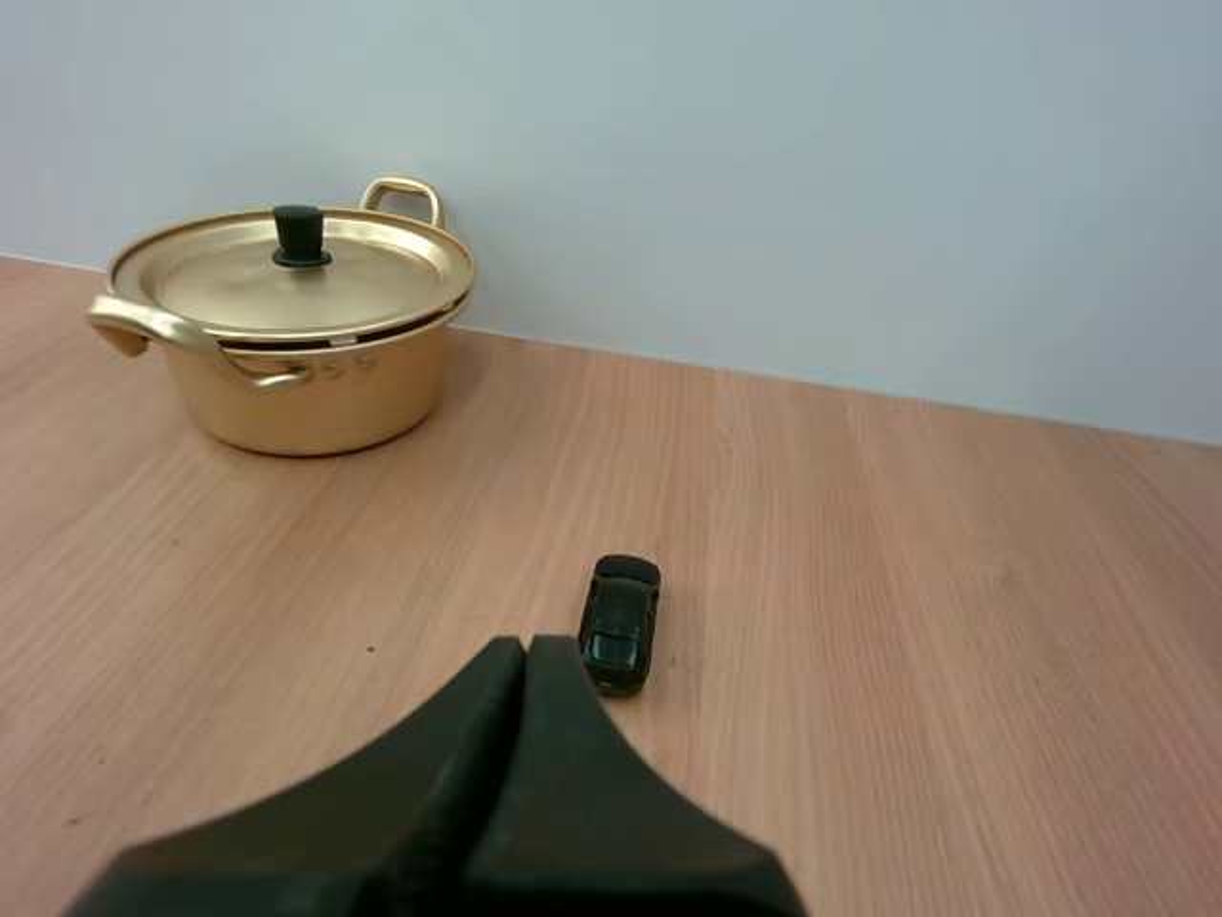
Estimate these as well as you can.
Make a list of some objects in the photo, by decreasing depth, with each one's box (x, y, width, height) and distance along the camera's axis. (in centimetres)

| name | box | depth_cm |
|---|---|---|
| gold metal pot | [88, 178, 387, 277] | 30.7 |
| black toy car | [579, 556, 82, 139] | 27.0 |

